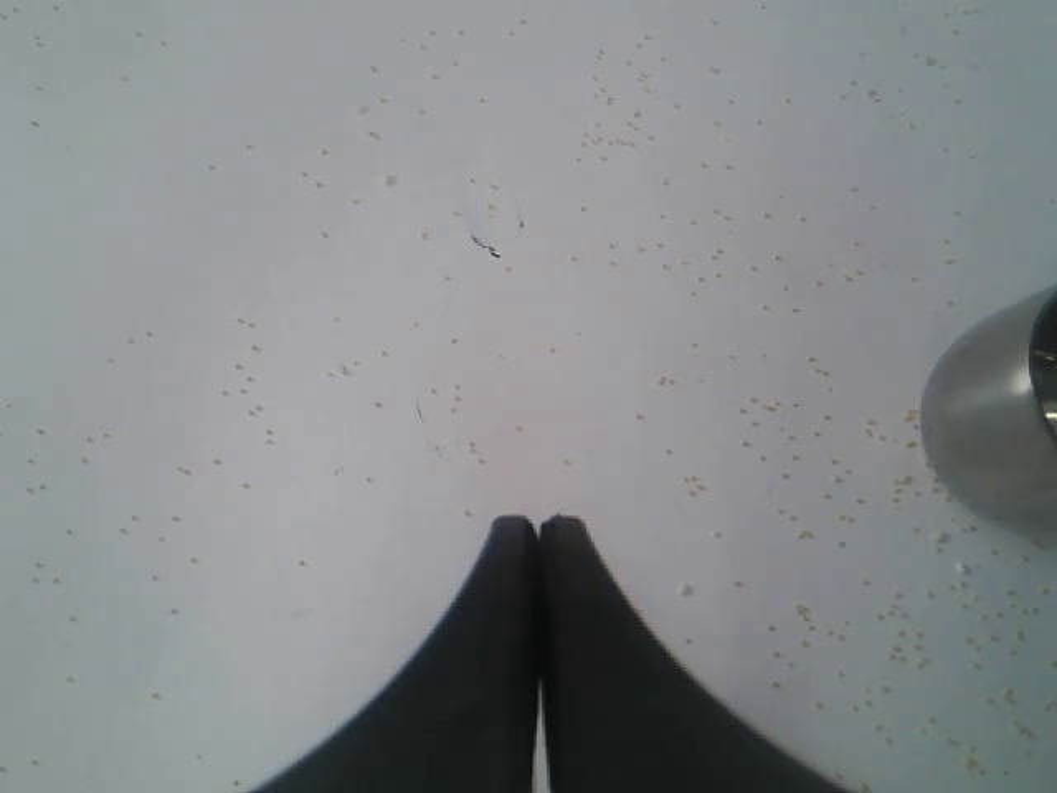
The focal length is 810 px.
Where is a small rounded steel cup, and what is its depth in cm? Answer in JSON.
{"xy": [995, 415], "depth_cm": 23.2}
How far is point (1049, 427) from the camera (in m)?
0.21
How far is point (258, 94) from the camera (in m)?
0.34
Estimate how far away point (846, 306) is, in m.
0.31
